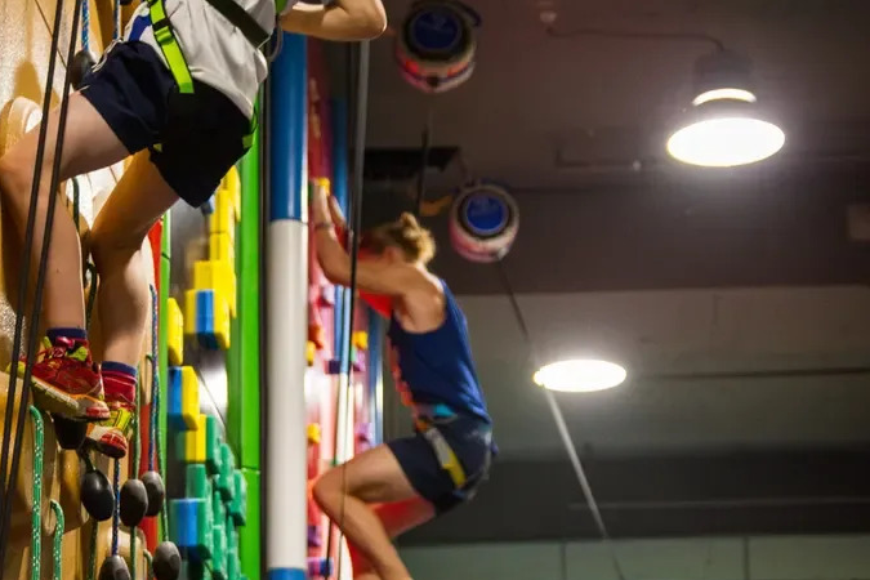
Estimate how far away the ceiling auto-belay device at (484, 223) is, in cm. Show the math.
Edge pixels: (484, 182), (484, 264)
True size ≈ 32.7 cm
Size in the image = 264 − 182 = 82 px
Focal length ≈ 2070 px
Depth = focal length × true size / size in the image = 2070 × 32.7 / 82 = 825.5 cm
